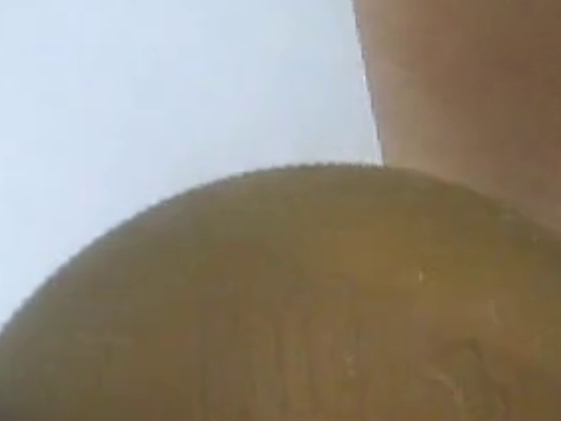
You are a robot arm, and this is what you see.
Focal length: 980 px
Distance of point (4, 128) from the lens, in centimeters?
46.9 cm
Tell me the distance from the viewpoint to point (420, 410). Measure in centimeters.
8.5 cm
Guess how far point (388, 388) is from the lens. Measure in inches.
3.4 in
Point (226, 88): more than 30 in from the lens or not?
No
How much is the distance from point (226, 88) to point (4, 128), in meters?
0.107 m
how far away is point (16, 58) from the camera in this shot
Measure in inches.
19.0 in
